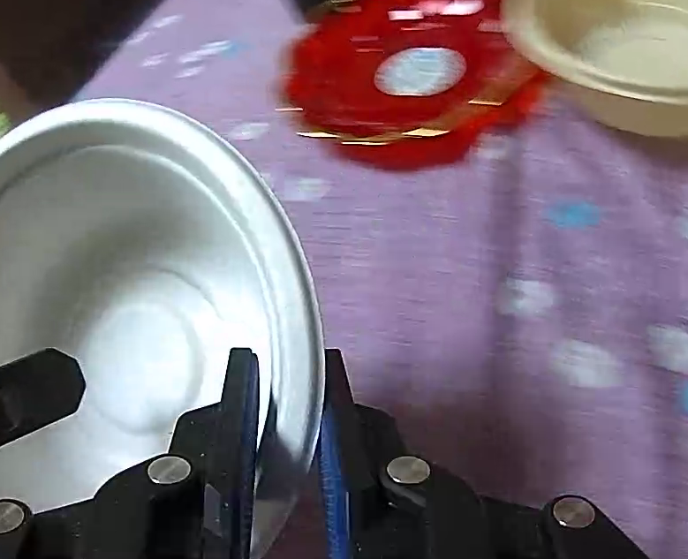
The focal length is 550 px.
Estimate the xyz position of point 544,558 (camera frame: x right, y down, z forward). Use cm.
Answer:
(3.0, 4.1, 6.7)

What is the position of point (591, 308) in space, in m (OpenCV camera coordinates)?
(0.096, 0.013, 0.195)

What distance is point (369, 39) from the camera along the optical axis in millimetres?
337

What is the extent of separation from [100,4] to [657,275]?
1.618 metres

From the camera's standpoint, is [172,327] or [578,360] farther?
[578,360]

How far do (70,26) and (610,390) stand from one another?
5.108 ft

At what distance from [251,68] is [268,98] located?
0.184 ft

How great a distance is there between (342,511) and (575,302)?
152 mm

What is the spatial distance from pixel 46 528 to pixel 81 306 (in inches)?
4.09

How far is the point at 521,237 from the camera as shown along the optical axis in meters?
0.224

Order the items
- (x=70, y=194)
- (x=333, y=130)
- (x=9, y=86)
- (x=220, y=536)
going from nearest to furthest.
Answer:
1. (x=220, y=536)
2. (x=70, y=194)
3. (x=333, y=130)
4. (x=9, y=86)

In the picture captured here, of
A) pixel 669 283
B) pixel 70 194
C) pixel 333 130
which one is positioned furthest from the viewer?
pixel 333 130

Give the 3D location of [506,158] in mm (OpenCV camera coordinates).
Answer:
(79, -56, 247)

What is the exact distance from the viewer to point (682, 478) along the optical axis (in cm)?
14.7

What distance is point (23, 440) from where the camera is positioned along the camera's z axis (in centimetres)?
14.5

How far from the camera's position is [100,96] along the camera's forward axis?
46.5 centimetres

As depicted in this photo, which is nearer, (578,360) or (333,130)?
(578,360)

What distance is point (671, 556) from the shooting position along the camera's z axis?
0.437 ft

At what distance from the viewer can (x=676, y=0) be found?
23.6 centimetres

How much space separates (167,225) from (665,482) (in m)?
0.178

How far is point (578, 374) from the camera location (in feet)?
0.601

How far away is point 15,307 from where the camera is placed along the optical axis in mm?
150
